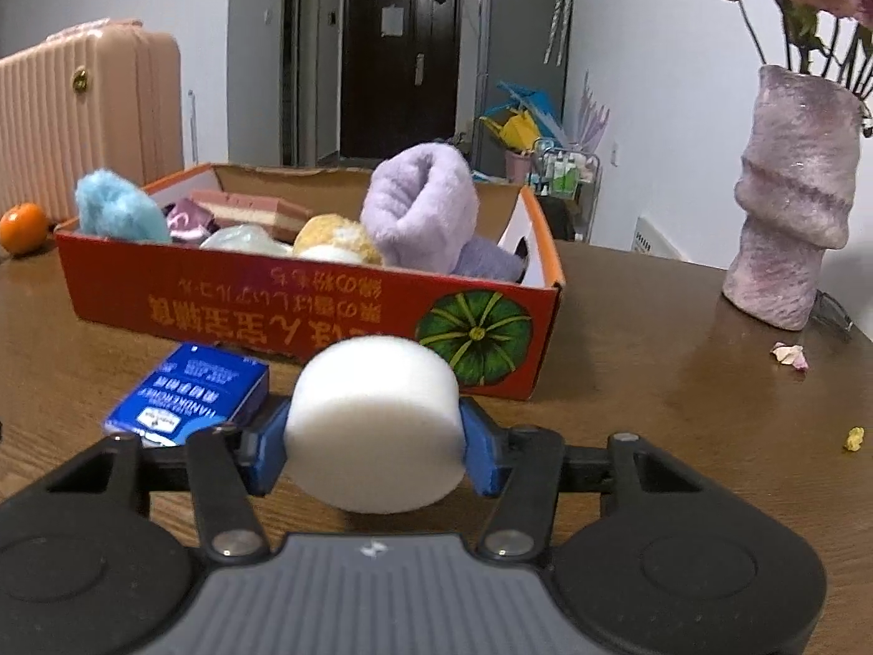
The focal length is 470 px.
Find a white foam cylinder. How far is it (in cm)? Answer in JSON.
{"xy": [375, 431], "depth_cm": 11.6}
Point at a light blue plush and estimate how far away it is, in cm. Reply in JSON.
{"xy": [112, 206], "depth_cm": 24.3}
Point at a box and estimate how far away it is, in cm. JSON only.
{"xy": [202, 386], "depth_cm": 20.3}
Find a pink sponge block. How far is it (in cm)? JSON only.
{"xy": [279, 217], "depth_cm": 38.2}
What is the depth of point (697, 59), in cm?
82.1
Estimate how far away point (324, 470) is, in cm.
12.1
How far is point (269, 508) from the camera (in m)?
0.176
